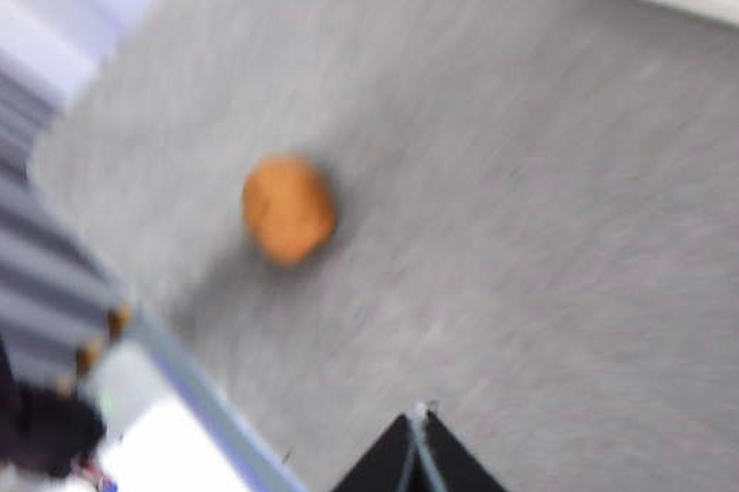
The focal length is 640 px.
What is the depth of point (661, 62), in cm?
42.3
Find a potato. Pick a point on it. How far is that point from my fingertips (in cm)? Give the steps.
Where the fingertips would meet: at (421, 428), depth ≈ 13.4 cm
Potato: at (289, 209), depth ≈ 45.8 cm
Ahead = object depth - fingertip depth = 45.8 - 13.4 = 32.4 cm
Right of the fingertips ≈ -9.4 cm
Down from the fingertips ≈ -9.3 cm
Total distance = √(ahead² + right² + down²) = √(32.4² + (-9.4)² + (-9.3)²) = 35.0 cm
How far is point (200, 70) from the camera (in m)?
0.662
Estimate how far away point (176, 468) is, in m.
0.461
